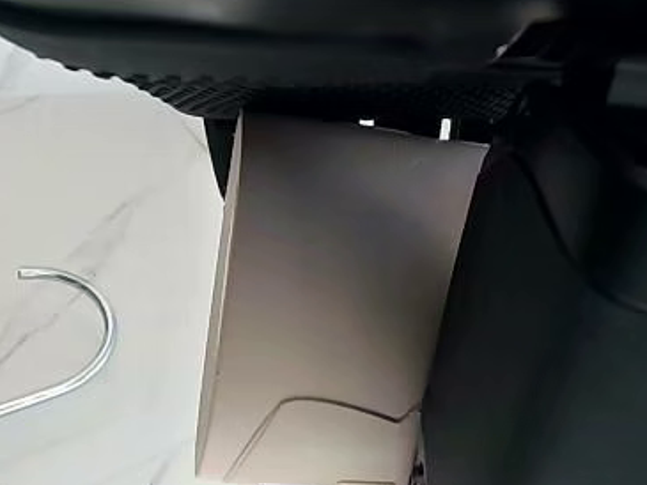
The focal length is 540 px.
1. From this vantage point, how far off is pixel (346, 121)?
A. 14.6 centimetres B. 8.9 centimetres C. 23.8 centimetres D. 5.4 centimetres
B
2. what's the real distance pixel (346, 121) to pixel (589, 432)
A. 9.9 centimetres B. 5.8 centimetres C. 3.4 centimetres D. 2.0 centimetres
B
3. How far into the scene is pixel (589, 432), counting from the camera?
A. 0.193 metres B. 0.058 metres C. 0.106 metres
B
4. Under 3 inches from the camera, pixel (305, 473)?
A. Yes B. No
B
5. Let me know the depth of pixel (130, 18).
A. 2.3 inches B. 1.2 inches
A
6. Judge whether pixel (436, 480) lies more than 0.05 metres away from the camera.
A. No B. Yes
B
